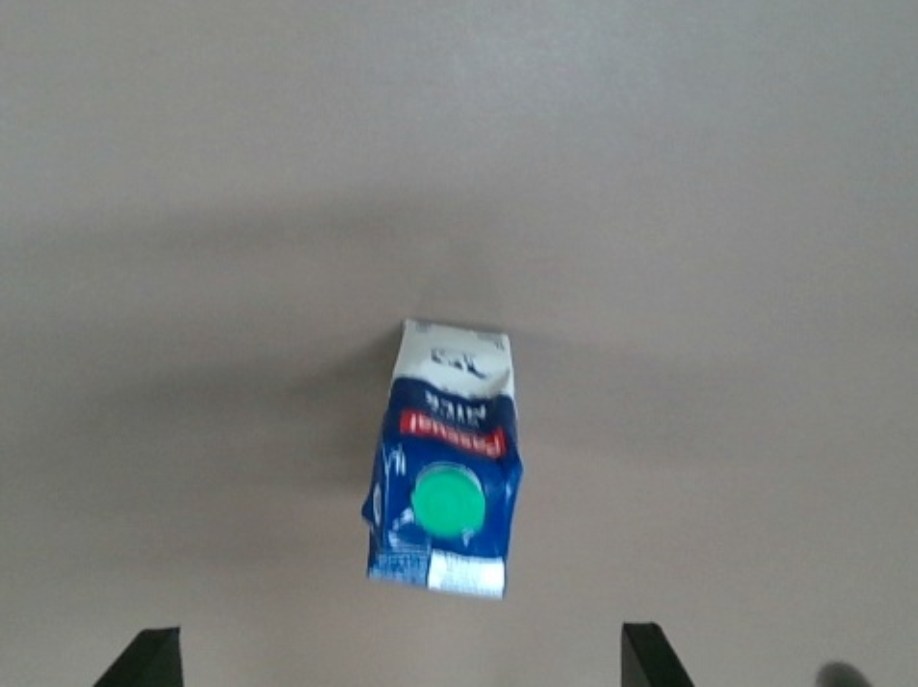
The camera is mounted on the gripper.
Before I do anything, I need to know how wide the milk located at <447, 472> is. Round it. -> 3 inches.
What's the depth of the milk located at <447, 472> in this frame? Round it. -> 14 inches.
